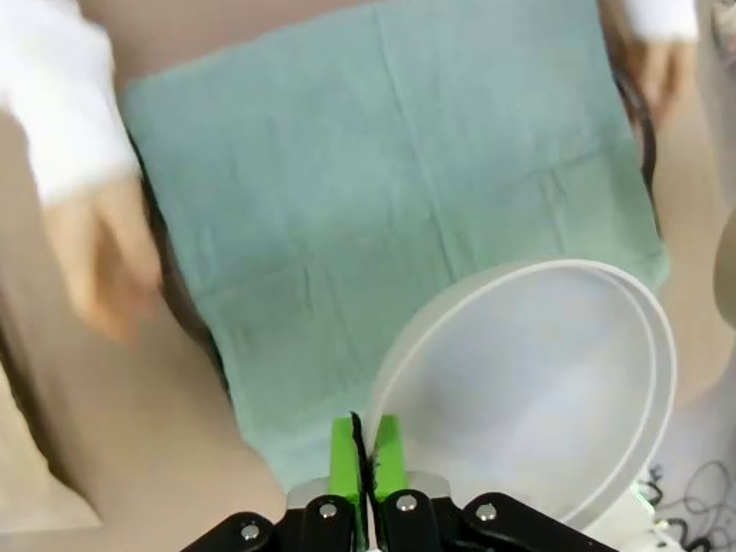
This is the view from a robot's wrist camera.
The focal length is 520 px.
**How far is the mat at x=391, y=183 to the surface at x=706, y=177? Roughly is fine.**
around 32 cm

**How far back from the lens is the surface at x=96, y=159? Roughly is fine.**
around 26 cm

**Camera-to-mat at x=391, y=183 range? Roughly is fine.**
around 36 cm

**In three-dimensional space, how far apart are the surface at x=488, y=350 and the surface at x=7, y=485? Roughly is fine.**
around 43 cm

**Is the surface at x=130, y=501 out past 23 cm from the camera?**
yep

